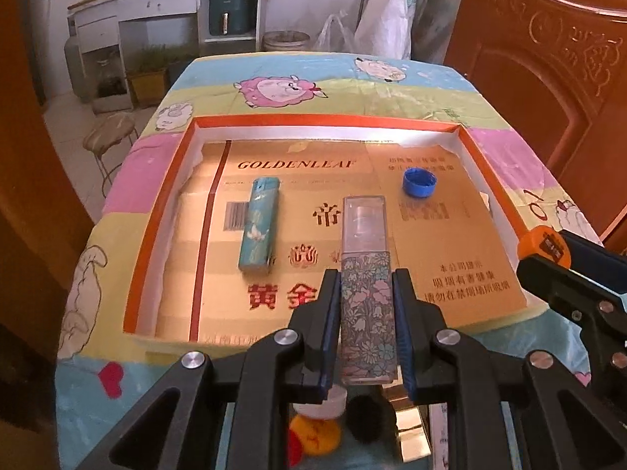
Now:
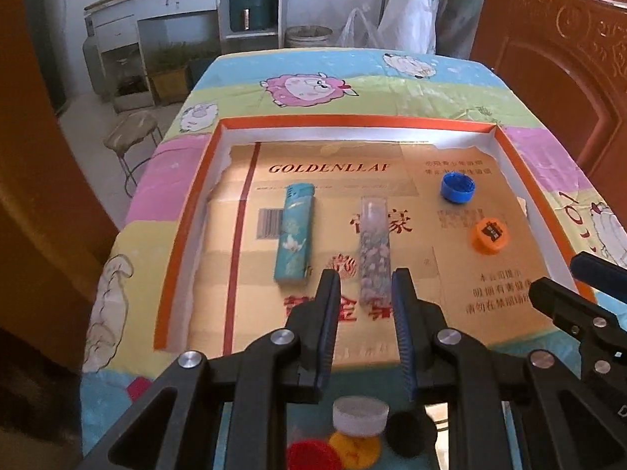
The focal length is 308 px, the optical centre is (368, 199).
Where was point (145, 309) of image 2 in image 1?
[117, 296]
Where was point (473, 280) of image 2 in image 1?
[433, 271]
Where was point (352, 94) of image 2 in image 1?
[322, 96]
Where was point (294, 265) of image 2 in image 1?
[257, 254]
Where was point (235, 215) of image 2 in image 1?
[204, 208]
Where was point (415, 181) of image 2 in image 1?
[378, 177]
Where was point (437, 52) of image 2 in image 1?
[412, 58]
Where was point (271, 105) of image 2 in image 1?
[243, 106]
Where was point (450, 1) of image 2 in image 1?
[427, 8]
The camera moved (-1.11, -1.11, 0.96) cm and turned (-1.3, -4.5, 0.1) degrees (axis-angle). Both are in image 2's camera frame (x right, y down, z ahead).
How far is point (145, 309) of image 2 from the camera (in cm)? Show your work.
Same point in image 1: (117, 296)
Lens distortion: too large to triangulate
Estimated depth ≈ 16.5 cm
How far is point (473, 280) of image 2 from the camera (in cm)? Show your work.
Same point in image 1: (433, 271)
Lens distortion: too large to triangulate
Estimated depth ≈ 21.8 cm
